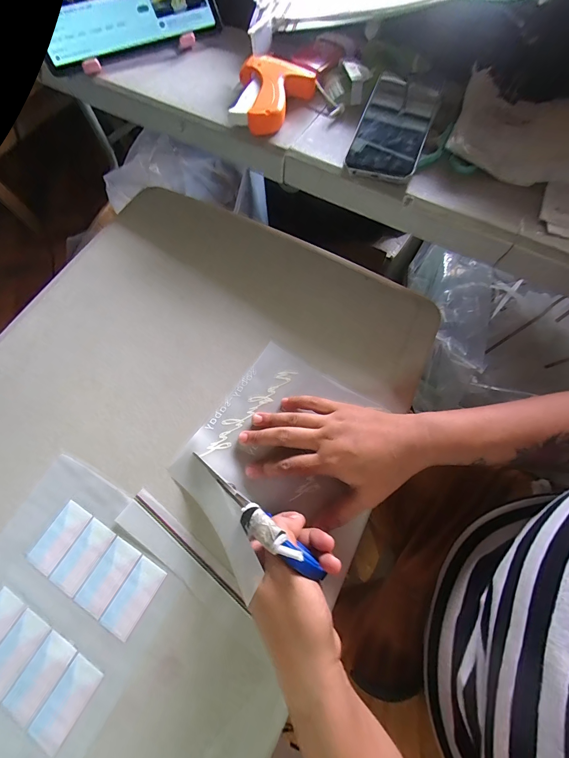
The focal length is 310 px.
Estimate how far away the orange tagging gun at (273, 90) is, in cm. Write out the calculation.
Endpoints: (283, 59), (259, 137)
True span ~ 9.9 cm
Span in the image = sqrt((283 - 259)**2 + (137 - 59)**2) = 82 px
Depth = focal length * true span / span in the image = 310 * 9.9 / 82 = 37.4 cm
